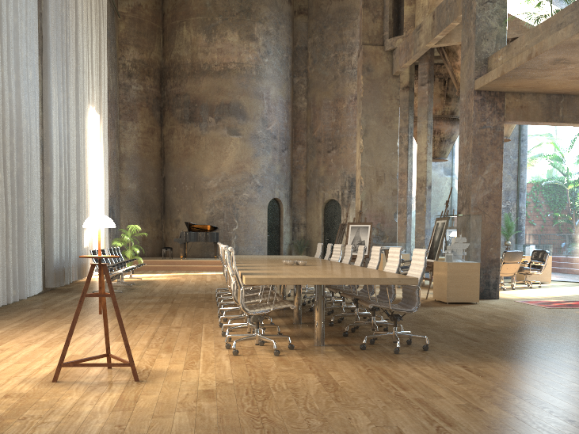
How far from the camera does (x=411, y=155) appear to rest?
828 inches

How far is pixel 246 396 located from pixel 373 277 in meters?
2.00

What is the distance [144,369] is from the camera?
229 inches

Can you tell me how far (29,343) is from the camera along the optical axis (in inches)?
285

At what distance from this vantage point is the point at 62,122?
14658 mm

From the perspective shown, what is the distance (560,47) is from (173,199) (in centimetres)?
1857

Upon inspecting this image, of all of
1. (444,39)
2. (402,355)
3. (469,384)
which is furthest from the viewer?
(444,39)

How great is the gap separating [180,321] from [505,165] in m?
13.3

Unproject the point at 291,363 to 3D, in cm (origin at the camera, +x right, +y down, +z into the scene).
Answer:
(2, 130, 609)

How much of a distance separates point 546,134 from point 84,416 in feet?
125

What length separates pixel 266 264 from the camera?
368 inches

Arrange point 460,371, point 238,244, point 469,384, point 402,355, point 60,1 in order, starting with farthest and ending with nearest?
point 238,244, point 60,1, point 402,355, point 460,371, point 469,384

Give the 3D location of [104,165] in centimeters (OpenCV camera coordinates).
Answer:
(-532, -146, 2063)

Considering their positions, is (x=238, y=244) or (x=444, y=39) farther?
(x=238, y=244)

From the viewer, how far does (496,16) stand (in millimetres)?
13008

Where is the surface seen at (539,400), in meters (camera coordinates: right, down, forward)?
(1.75, 1.28, 4.70)

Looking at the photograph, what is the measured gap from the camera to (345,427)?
401 cm

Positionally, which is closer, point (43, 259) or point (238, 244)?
point (43, 259)

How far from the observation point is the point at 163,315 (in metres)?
9.84

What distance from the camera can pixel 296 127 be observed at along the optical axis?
28.1 metres

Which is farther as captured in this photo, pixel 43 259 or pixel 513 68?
pixel 43 259

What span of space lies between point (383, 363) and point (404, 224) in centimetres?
1500

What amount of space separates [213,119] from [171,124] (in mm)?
1859
